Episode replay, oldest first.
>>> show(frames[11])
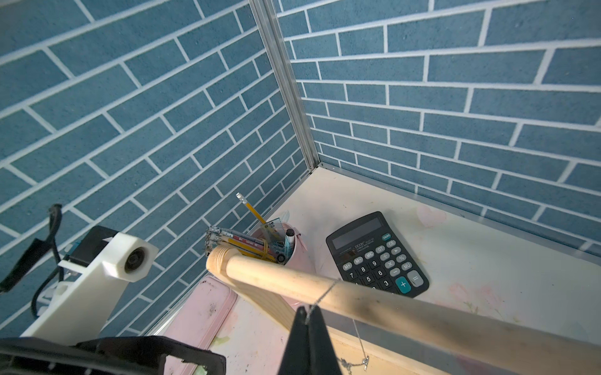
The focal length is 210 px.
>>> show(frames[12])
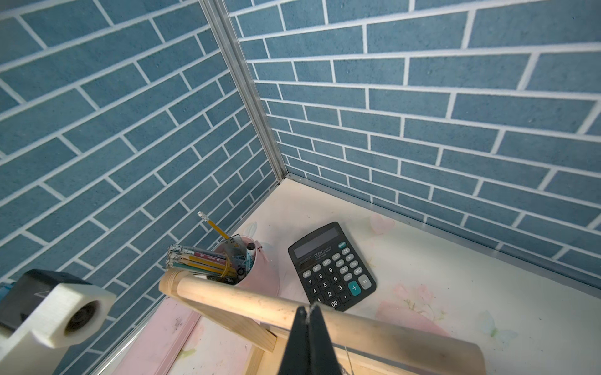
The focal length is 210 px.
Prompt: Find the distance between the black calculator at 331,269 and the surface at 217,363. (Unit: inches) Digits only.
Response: 9.9

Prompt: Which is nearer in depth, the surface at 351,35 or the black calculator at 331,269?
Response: surface at 351,35

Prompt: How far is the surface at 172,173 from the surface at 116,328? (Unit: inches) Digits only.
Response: 13.7

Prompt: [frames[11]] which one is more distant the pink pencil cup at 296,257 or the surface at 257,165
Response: surface at 257,165

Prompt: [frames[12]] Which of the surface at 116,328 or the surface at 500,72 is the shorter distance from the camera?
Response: surface at 500,72

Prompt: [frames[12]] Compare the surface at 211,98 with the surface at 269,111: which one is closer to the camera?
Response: surface at 211,98

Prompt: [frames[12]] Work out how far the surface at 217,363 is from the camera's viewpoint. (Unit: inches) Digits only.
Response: 14.4

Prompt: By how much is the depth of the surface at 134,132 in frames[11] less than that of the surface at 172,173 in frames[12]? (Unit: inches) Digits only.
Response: 4.2

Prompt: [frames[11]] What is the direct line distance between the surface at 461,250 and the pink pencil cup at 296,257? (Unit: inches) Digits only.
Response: 11.1

